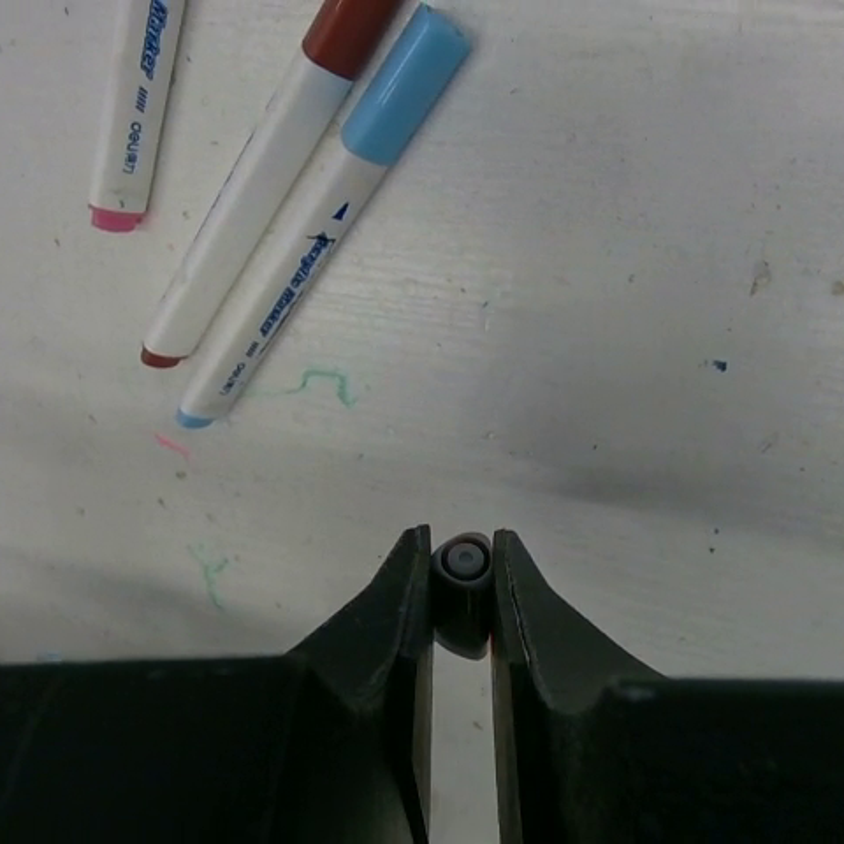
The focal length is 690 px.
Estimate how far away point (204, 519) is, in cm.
21.7
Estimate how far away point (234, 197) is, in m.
0.157
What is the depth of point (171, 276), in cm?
18.2
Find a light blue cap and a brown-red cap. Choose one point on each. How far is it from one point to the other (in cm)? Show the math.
Light blue cap: pixel (429, 51), depth ≈ 13.3 cm
Brown-red cap: pixel (347, 27), depth ≈ 13.4 cm
Offset in the image plane ≈ 1.7 cm
Depth offset = 13.4 - 13.3 = 0.1 cm
Total distance = √(offset in the image plane² + depth offset²) = √(1.7² + 0.1²) = 1.7 cm
